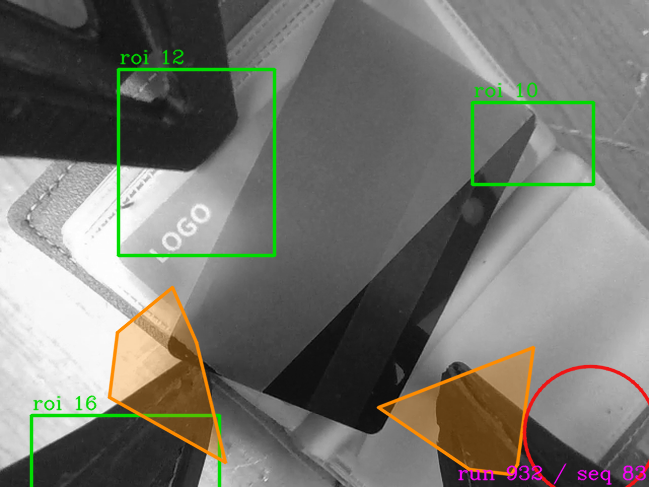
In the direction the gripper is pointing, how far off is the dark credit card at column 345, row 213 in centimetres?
1.0

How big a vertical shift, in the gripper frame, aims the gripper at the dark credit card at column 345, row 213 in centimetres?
up: 3.8

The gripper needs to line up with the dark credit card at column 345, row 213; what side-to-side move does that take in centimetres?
right: 0.3

